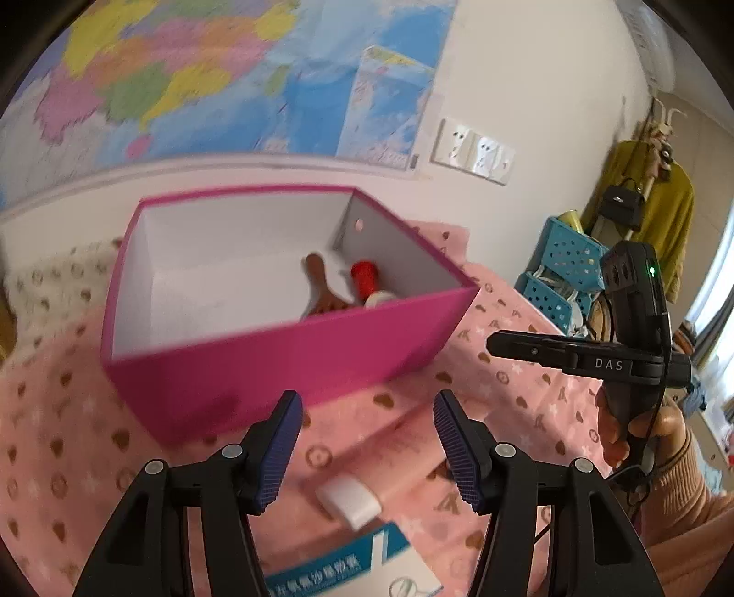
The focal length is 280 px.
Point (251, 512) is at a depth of 61 mm.
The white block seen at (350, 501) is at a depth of 148 mm.
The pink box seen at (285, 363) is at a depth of 168 mm.
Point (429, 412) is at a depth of 236 mm.
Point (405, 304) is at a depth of 194 mm.
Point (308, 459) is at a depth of 194 mm.
